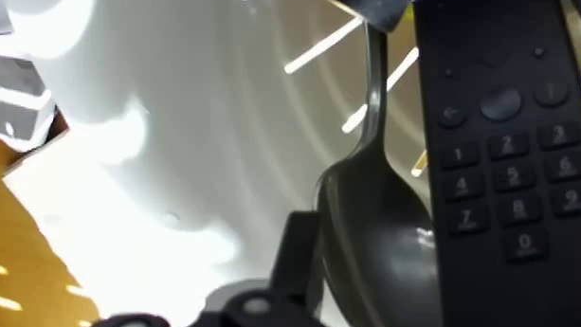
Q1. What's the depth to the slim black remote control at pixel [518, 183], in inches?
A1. It's about 6.0 in away.

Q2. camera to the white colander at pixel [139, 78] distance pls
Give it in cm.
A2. 21.2 cm from the camera.

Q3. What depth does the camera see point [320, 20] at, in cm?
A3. Close to 27.5 cm.

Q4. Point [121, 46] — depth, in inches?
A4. Roughly 8.2 in from the viewpoint.

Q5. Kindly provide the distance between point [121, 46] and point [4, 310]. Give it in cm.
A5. Estimated: 38.6 cm.

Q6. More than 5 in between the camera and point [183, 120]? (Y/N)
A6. Y

